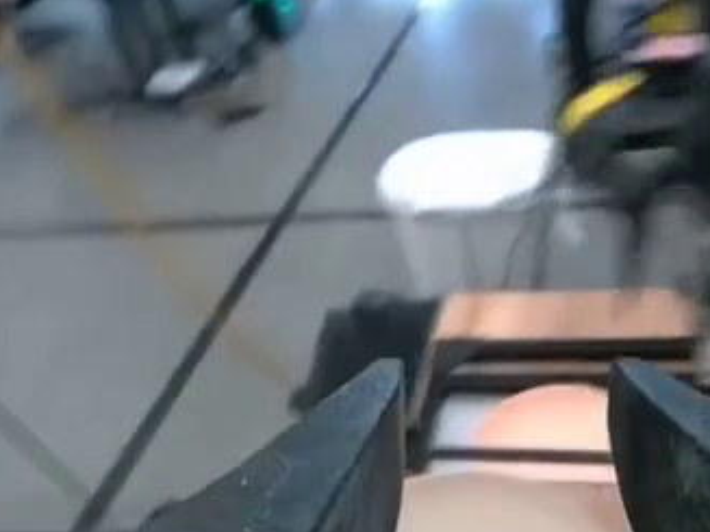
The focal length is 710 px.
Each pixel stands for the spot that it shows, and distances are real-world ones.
### How far is the point at (378, 209) located from the point at (331, 233)?
0.21 m

### Depth-wise, which is further back, the point at (44, 72) or the point at (378, 209)?
the point at (44, 72)

### Find the depth of the point at (617, 24).
1.03 m

### What is the Euclidean distance between the point at (174, 263) and the point at (322, 31)?
2.41 m

### camera to the point at (472, 42) distance pls
3.98 m

### Say the depth of the point at (331, 233).
2.76 m

### How far back from the lens is the point at (322, 31)?
4.65 m

